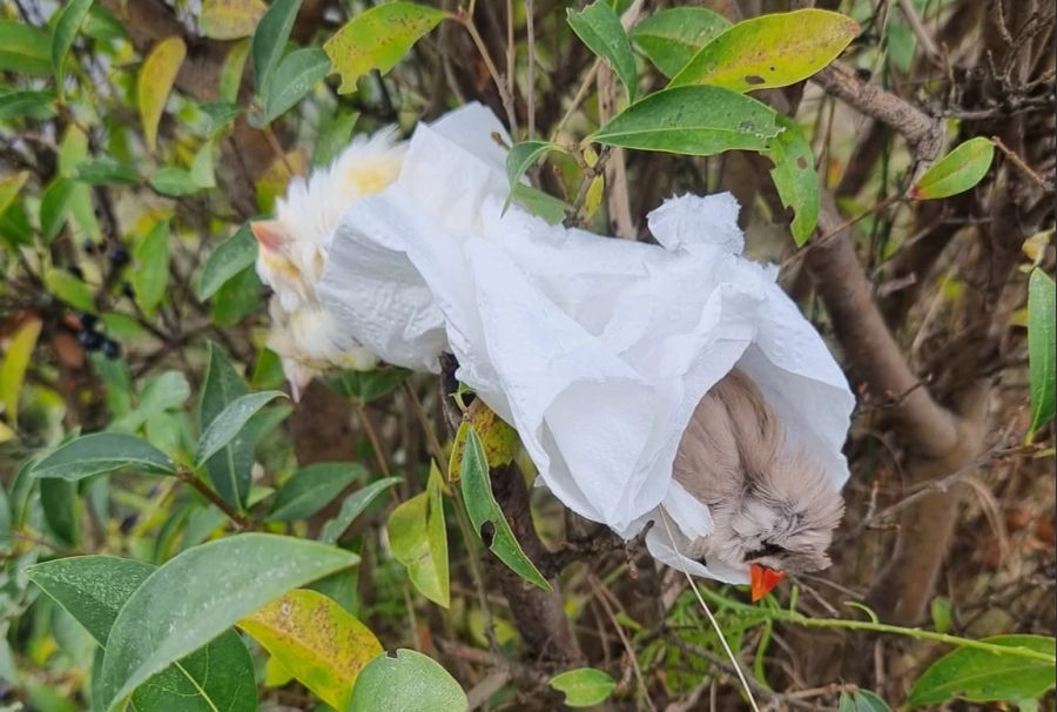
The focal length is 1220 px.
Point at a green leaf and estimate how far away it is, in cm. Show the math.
Pixel: (769, 51)
Edge pixels: (673, 79), (856, 25)
Apparent size = √((856 − 673)² + (79 − 25)²) = 191 px
Actual size ≈ 4.5 cm
Distance from the camera = focal length × actual size / apparent size = 1220 × 4.5 / 191 = 28.7 cm
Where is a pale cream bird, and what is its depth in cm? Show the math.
Pixel: (309, 257)
Edge pixels: (295, 398), (356, 138)
Apparent size = √((356 − 295)² + (398 − 138)²) = 267 px
Actual size ≈ 7.2 cm
Distance from the camera = focal length × actual size / apparent size = 1220 × 7.2 / 267 = 32.9 cm
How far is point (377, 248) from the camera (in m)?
0.30
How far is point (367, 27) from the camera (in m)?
0.31
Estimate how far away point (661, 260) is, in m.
0.29
